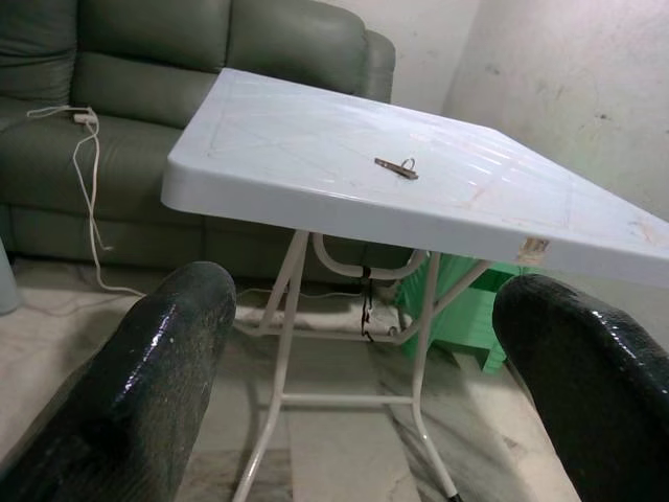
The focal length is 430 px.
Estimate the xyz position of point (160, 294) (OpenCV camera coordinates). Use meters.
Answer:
(-0.033, 0.008, 0.077)

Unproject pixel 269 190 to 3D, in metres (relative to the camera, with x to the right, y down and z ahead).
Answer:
(-0.066, -0.057, 0.400)

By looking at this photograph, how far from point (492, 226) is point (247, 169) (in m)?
0.264

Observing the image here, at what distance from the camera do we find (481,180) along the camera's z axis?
0.614m

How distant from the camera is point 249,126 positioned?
56.5 centimetres

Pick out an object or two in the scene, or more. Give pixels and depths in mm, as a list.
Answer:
- keys (396, 166): 547 mm

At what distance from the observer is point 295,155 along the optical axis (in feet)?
1.639

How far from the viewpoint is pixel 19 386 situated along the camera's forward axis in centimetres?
90.9

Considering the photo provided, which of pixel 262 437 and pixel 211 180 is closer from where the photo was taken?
pixel 211 180

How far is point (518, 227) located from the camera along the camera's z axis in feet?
1.541

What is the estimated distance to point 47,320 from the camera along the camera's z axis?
3.537 ft

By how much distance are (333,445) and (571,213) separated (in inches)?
28.39

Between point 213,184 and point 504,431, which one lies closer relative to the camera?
point 213,184

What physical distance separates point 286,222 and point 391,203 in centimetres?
10.7

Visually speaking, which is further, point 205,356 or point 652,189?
point 652,189

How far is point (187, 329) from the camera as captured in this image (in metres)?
0.071

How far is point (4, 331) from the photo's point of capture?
3.343 ft

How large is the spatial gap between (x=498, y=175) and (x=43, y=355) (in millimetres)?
1064
